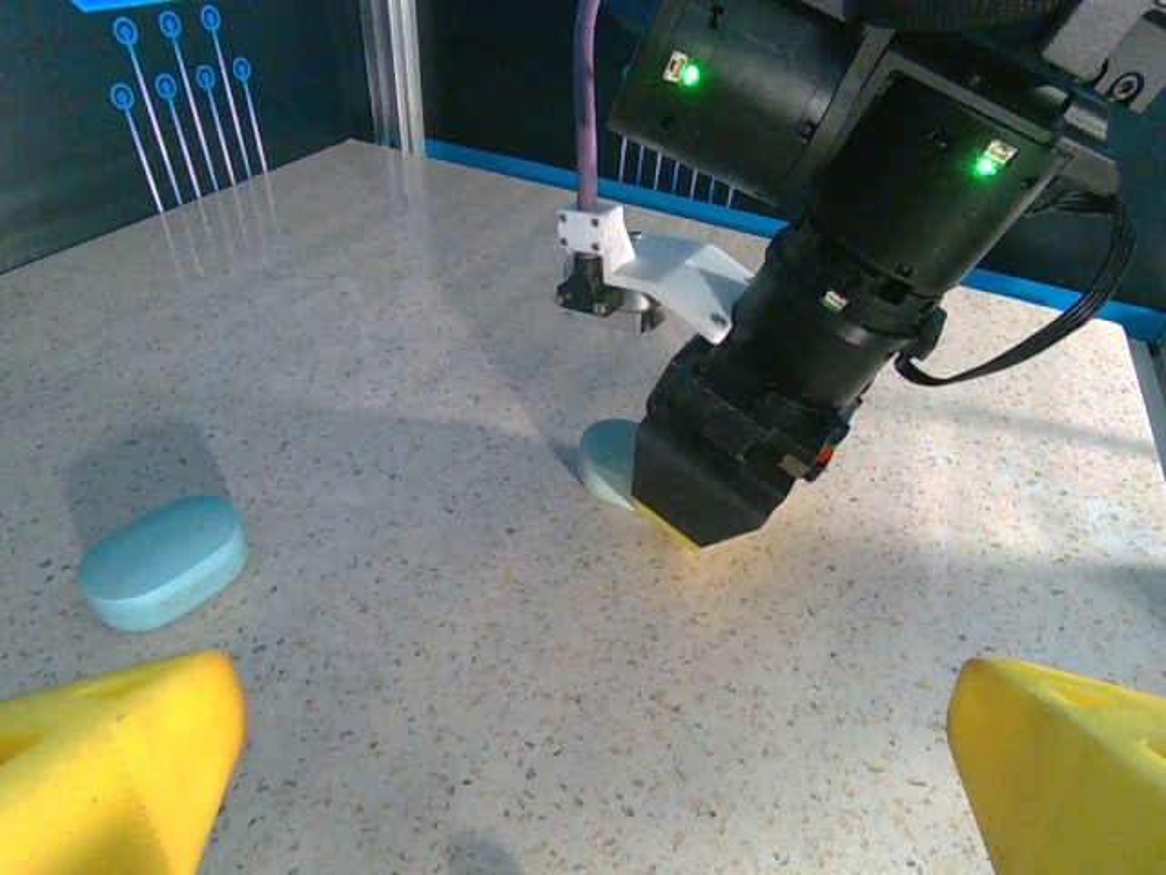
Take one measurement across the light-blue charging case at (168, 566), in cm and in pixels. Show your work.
Real span ≈ 4.2 cm
Edges: (140, 519), (193, 608)
Apparent span = √((193 - 140)² + (608 - 519)²) = 104 px
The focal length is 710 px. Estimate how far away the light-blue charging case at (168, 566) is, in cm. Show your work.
Depth = focal length × real span / apparent span = 710 × 4.2 / 104 = 28.7 cm
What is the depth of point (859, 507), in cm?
34.6
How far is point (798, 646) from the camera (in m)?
0.282
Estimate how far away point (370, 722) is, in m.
0.247
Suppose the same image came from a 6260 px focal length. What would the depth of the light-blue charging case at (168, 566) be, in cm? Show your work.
Depth = focal length × real span / apparent span = 6260 × 4.2 / 104 = 252.8 cm
